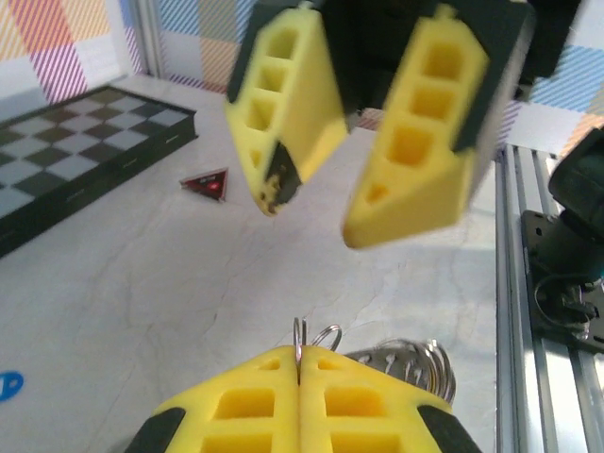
Between the red triangle @ column 206, row 184 and the table @ column 142, row 311, the distance is 19 cm.
Seen from the camera, the spot at column 416, row 355 lies at a depth of 30 cm.
Of the red triangle @ column 206, row 184 and the spot at column 250, row 311, the more remote from the camera is the red triangle @ column 206, row 184.
Measured from the camera, the table @ column 142, row 311 is 32 cm away.
A string stretched from the board @ column 66, row 142 to the spot at column 161, row 122 would measure 12 cm.
The Euclidean distance from the spot at column 176, row 259 to the spot at column 230, row 351 measures 12 cm.
Relative to the camera, the board @ column 66, row 142 sits at a depth of 45 cm.
Between the spot at column 161, row 122 and the spot at column 230, row 351, the greater distance from the camera belongs to the spot at column 161, row 122.
